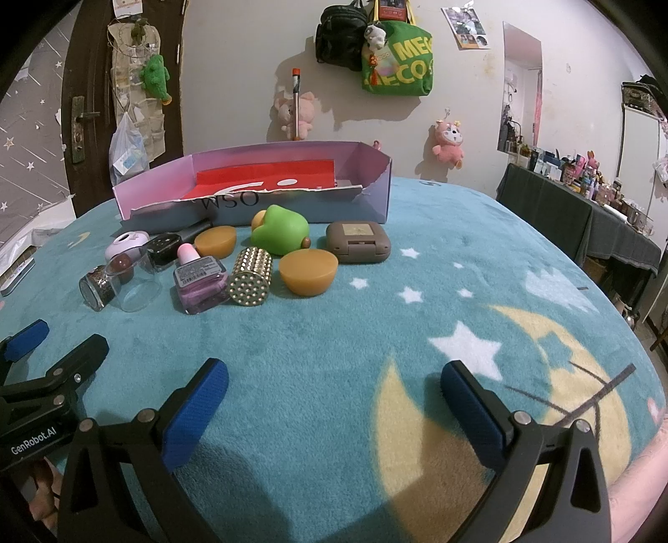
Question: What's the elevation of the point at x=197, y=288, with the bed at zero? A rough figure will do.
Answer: 16 mm.

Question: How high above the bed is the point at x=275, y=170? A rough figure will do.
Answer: 19 mm.

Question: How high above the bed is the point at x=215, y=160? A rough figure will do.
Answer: 50 mm.

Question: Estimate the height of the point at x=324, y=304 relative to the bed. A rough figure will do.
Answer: 0 mm.

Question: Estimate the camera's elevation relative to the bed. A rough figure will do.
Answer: 98 mm.

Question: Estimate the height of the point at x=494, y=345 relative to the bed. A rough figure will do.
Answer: 0 mm.

